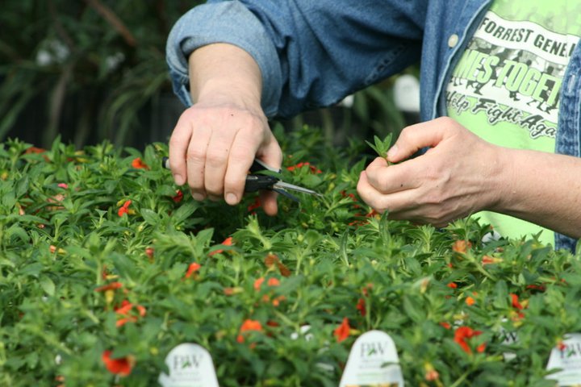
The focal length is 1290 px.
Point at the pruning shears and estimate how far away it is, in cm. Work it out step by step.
Location: (265, 180)
Endpoints: (165, 157), (321, 196)
Size in pixels = √((321 − 165)² + (196 − 157)²) = 161 px
Physical size ≈ 16.0 cm
Distance = focal length × physical size / size in pixels = 1290 × 16.0 / 161 = 128.2 cm
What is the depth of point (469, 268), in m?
1.125
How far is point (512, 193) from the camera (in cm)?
123.5
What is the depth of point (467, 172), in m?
1.211
